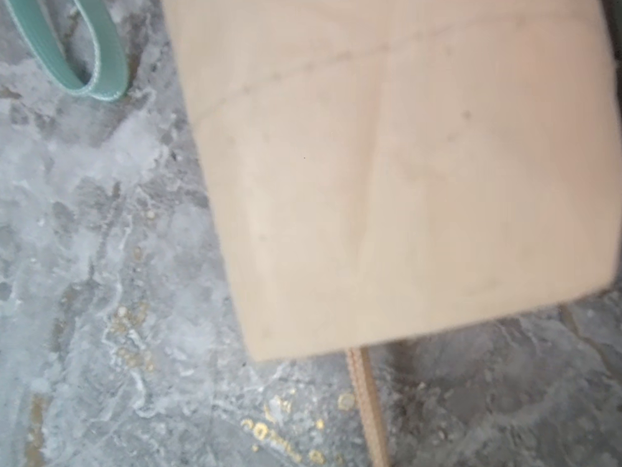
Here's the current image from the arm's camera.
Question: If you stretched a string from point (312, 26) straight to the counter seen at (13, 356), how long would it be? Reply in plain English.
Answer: About 4.6 inches, straight-line.

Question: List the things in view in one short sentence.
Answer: There is a cream fabric item, a tan cord, a mint green loop and a grey marbled surface.

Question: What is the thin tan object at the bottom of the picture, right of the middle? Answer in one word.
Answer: Cord

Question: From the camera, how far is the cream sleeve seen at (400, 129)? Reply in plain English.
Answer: About 2.5 inches.

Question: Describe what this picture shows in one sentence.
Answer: A blurry close-up shows a cream fabric item with a line of stitching lying on a grey marbled surface, with a tan cord below it and a mint green loop at the upper left.

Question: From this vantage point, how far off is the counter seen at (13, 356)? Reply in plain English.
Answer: Roughly 5.1 inches from the viewpoint.

